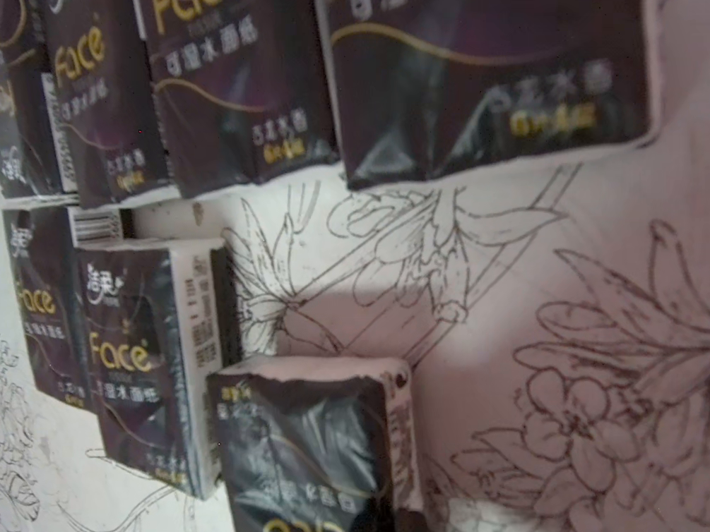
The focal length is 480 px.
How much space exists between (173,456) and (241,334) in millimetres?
34

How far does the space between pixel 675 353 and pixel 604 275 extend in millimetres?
16

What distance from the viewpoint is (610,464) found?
0.083 metres

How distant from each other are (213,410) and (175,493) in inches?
3.31

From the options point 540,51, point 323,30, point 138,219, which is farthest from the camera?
point 138,219

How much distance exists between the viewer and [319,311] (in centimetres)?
12.1

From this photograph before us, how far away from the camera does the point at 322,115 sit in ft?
0.273

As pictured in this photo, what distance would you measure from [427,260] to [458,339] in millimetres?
17

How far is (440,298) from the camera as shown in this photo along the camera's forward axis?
0.326 ft

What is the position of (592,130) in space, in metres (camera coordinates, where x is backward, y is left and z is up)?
(-0.059, -0.030, 0.016)

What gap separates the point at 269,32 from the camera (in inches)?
3.41

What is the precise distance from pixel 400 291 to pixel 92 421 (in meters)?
0.171

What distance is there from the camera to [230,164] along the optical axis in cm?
9.9

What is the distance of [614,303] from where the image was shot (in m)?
0.079

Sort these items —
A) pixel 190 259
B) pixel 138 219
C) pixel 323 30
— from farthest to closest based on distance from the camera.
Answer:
pixel 138 219
pixel 190 259
pixel 323 30

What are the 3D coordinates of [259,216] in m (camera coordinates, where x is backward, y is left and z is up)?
(-0.128, 0.025, 0.012)

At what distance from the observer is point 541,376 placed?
0.291 ft

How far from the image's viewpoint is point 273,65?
0.087 m

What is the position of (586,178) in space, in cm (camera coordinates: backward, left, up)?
(-7.9, -4.0, 1.4)

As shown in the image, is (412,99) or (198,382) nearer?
(412,99)

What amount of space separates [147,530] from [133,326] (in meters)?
0.111

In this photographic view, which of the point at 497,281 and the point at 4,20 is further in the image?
the point at 4,20

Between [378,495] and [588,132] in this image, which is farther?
[378,495]
